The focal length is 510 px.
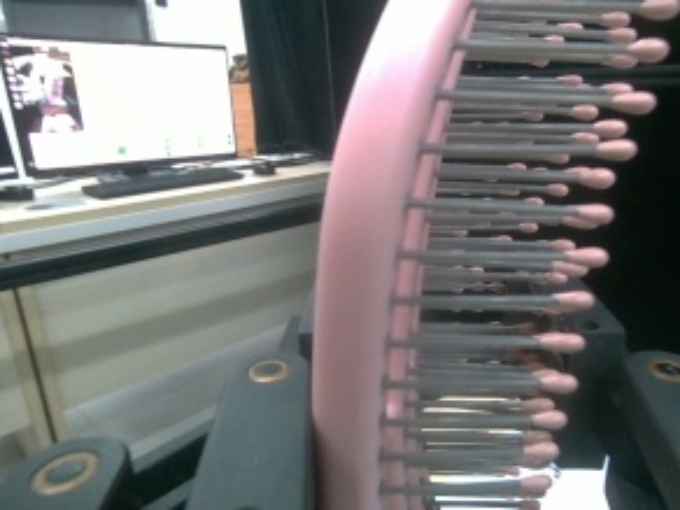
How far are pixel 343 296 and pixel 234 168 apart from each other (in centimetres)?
171.0

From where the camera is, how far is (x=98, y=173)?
5.030 ft

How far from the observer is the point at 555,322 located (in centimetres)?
7.8

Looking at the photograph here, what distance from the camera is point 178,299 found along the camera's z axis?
1.453 meters

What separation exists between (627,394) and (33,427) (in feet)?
4.856

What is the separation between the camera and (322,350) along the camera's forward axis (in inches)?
2.52

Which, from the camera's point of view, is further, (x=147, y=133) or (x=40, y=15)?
(x=40, y=15)

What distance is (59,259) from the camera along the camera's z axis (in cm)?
87.1

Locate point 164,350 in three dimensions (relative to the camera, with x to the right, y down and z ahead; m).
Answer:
(-0.485, 0.266, 1.460)

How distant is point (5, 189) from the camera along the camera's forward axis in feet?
4.517

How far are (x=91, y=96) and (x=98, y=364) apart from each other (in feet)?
2.399

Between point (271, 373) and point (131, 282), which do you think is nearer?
point (271, 373)

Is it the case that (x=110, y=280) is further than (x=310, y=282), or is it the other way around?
(x=310, y=282)

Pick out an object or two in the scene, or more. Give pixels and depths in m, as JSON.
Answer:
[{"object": "brush", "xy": [387, 282], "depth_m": 0.062}, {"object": "keyboard", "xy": [159, 180], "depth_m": 1.515}]

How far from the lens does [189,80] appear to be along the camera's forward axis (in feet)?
5.301

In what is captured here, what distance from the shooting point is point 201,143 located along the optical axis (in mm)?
1679

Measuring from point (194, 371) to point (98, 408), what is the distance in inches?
10.39

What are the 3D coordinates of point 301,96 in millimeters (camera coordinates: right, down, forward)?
(-148, -629, 2036)
